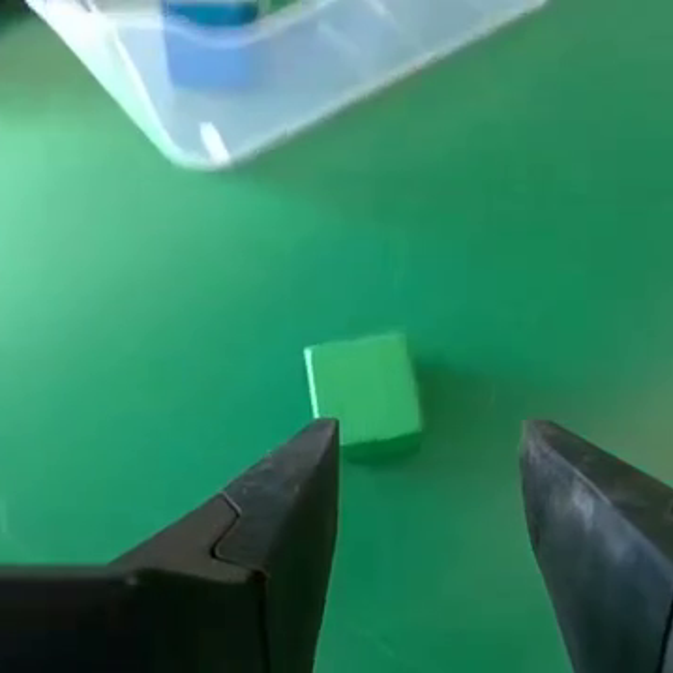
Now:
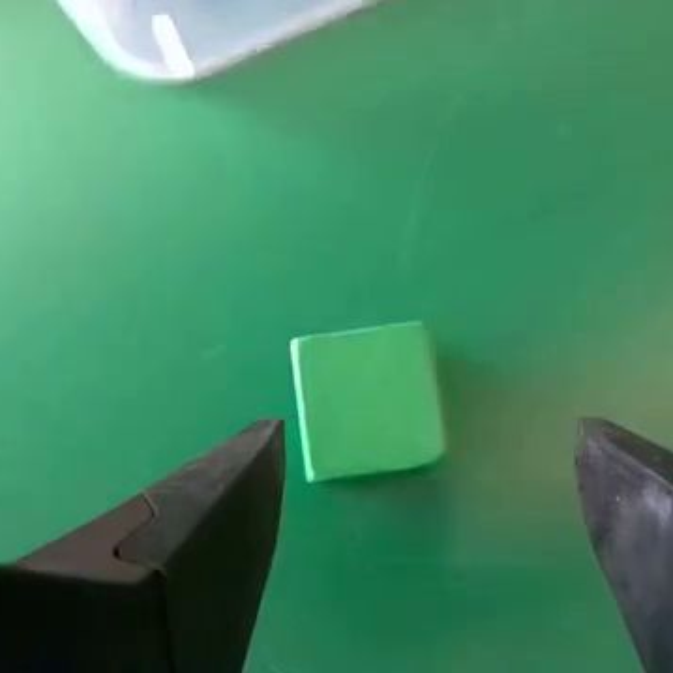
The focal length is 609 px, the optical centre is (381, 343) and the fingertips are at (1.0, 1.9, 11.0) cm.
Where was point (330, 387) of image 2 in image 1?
[331, 379]
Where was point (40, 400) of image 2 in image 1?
[113, 411]
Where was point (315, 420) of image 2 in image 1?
[324, 408]
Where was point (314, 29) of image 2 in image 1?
[329, 118]
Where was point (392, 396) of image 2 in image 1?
[377, 385]
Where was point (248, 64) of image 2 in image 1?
[272, 153]
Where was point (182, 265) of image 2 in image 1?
[220, 301]
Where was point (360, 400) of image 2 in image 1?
[354, 389]
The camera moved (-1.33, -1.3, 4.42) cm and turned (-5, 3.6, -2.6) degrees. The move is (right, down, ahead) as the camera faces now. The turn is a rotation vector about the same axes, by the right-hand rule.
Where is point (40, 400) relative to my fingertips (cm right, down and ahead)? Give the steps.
Match in image 1: (113, 411)
Lens distortion: small
Corrected for the turn = (113, 411) rotated by (5, -3.6, 2.6) degrees = (66, 345)
Disparity in y = 345 - 400 = -55 px
Pixels from centre = 345 - 343 = 2 px
Depth = (focal length × move down - pixels from centre × move ahead) / disparity = (609 × (-1.3) - 2 × 4.42) / (-55) = (-791.7 - 8.84) / (-55) = -800.54 / (-55) = 14.6 cm
Right of the camera = (x - centre x) × depth / focal length = (40 - 381) × 14.6 / 609 = -8.2 cm
Down from the camera = (y - centre y) × depth / focal length = (400 - 343) × 14.6 / 609 = 1.4 cm
Offset = (right, down, depth) - fingertips = (-8.2, 1.4, 14.6) - (1.0, 1.9, 11.0) = (-9.2, -0.5, 3.6) cm
Is that point where the fingertips would close? no
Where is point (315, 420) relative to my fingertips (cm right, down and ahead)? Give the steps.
Match in image 1: (324, 408)
Lens distortion: small
Corrected for the turn = (324, 408) rotated by (5, -3.6, 2.6) degrees = (284, 351)
Disparity in y = 351 - 420 = -69 px
Pixels from centre = 351 - 343 = 8 px
Depth = (focal length × move down - pixels from centre × move ahead) / disparity = (609 × (-1.3) - 8 × 4.42) / (-69) = (-791.7 - 35.36) / (-69) = -827.06 / (-69) = 12.0 cm
Right of the camera = (x - centre x) × depth / focal length = (315 - 381) × 12.0 / 609 = -1.3 cm
Down from the camera = (y - centre y) × depth / focal length = (420 - 343) × 12.0 / 609 = 1.5 cm
Offset = (right, down, depth) - fingertips = (-1.3, 1.5, 12.0) - (1.0, 1.9, 11.0) = (-2.3, -0.4, 1.0) cm
Is that point where the fingertips would close? maybe
